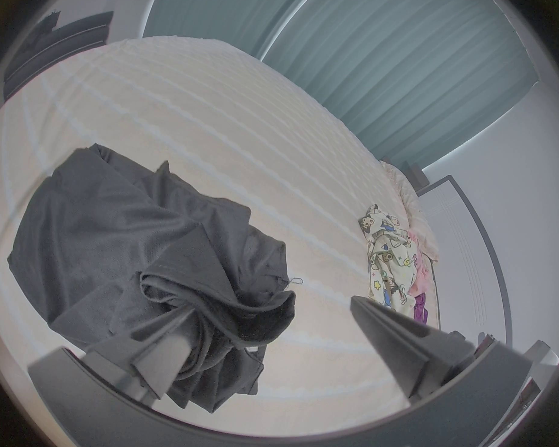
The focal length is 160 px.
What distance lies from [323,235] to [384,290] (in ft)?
0.68

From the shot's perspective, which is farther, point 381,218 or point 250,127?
point 381,218

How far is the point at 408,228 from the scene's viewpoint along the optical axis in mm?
672

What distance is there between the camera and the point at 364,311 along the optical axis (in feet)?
0.24

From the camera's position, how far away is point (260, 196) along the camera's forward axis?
0.24 metres

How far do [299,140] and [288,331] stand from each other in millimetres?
443

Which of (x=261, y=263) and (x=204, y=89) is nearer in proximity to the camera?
(x=261, y=263)

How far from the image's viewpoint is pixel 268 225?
9.04 inches

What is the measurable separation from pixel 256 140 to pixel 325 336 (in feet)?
1.23

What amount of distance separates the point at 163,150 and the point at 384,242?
0.49 meters

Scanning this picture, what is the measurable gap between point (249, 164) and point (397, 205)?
2.720ft

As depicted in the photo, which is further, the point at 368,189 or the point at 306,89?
the point at 306,89

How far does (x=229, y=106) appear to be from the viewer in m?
0.31

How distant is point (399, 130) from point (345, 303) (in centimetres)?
158.9

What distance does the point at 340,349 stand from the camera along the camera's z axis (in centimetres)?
20.3

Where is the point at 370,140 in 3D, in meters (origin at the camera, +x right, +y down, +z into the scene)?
(0.846, -0.771, 1.240)

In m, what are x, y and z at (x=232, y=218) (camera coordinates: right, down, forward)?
(-0.056, -0.006, 0.185)

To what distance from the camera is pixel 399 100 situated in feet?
2.82

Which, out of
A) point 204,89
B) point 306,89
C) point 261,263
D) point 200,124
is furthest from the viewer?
point 306,89

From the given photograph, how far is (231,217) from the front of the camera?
18.5 centimetres

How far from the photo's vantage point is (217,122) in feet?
0.86

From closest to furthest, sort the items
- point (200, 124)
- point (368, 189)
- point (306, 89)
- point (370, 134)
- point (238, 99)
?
point (200, 124)
point (238, 99)
point (368, 189)
point (306, 89)
point (370, 134)

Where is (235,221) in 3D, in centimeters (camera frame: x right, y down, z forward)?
(-5.3, -0.3, 18.5)
